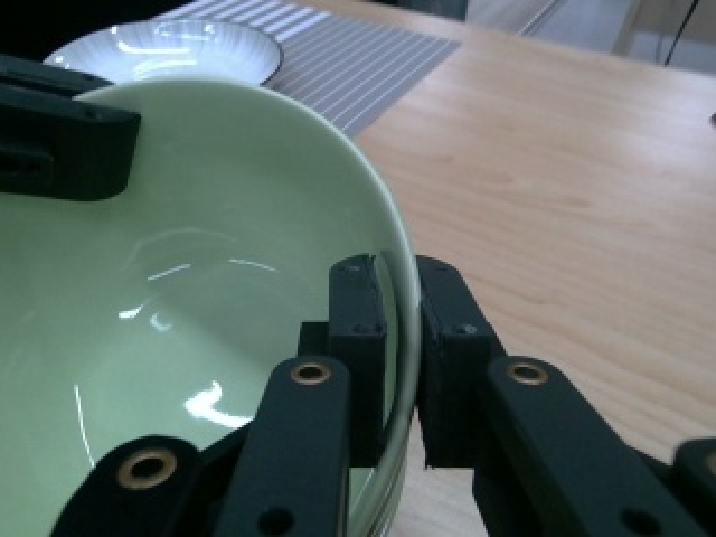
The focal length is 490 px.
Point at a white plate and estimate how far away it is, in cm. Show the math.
Location: (189, 48)
Edges: (61, 48), (280, 52)
Apparent size = sqrt((280 - 61)^2 + (52 - 48)^2) = 219 px
True size ≈ 17.4 cm
Distance from the camera = focal length * true size / apparent size = 490 * 17.4 / 219 = 38.9 cm
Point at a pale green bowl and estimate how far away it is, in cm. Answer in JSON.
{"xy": [88, 323], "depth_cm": 13.8}
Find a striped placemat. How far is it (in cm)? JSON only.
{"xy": [356, 61], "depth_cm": 43.8}
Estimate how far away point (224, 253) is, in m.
0.147
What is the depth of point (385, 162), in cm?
32.8
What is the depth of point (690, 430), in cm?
19.8
